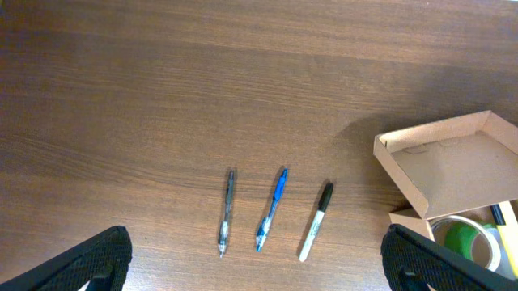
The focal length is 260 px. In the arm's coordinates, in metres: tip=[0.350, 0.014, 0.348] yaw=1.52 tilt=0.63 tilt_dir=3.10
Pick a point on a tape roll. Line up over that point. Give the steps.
Tape roll: pixel (486, 235)
Spot straight below the gripper: (261, 202)
Error right in the image ≈ 0.320 m
Error up in the image ≈ -0.041 m
Image right, in the arm's axes = (cos(yaw), sin(yaw)) = (cos(1.52), sin(1.52)) = (0.051, 0.999)
Image up, in the arm's axes = (-sin(yaw), cos(yaw)) = (-0.999, 0.051)
Move = error right × image right + error up × image up = 0.320 × (0.051, 0.999) + (-0.041) × (-0.999, 0.051) = (0.057, 0.318) m
New position = tip + move = (0.350, 0.014) + (0.057, 0.318) = (0.407, 0.332) m
Distance to move = √(0.057² + 0.318²) = 0.323 m
Lined up before the move (within 0.02 m)? 0.323 ≥ 0.02, so no
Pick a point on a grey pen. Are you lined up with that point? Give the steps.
Grey pen: pixel (223, 227)
Spot straight below the gripper: (261, 202)
Error right in the image ≈ -0.062 m
Error up in the image ≈ -0.041 m
Image right, in the arm's axes = (cos(yaw), sin(yaw)) = (cos(1.52), sin(1.52)) = (0.051, 0.999)
Image up, in the arm's axes = (-sin(yaw), cos(yaw)) = (-0.999, 0.051)
Move = error right × image right + error up × image up = -0.062 × (0.051, 0.999) + (-0.041) × (-0.999, 0.051) = (0.038, -0.064) m
New position = tip + move = (0.350, 0.014) + (0.038, -0.064) = (0.388, -0.050) m
Distance to move = √(0.038² + (-0.064)²) = 0.074 m
Lined up (within 0.02 m)? 0.074 ≥ 0.02, so no
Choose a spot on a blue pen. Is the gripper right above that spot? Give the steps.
Blue pen: pixel (263, 230)
Spot straight below the gripper: (261, 202)
Error right in the image ≈ 0.004 m
Error up in the image ≈ -0.045 m
Image right, in the arm's axes = (cos(yaw), sin(yaw)) = (cos(1.52), sin(1.52)) = (0.051, 0.999)
Image up, in the arm's axes = (-sin(yaw), cos(yaw)) = (-0.999, 0.051)
Move = error right × image right + error up × image up = 0.004 × (0.051, 0.999) + (-0.045) × (-0.999, 0.051) = (0.045, 0.002) m
New position = tip + move = (0.350, 0.014) + (0.045, 0.002) = (0.395, 0.016) m
Distance to move = √(0.045² + 0.002²) = 0.045 m
Lined up (within 0.02 m)? 0.045 ≥ 0.02, so no
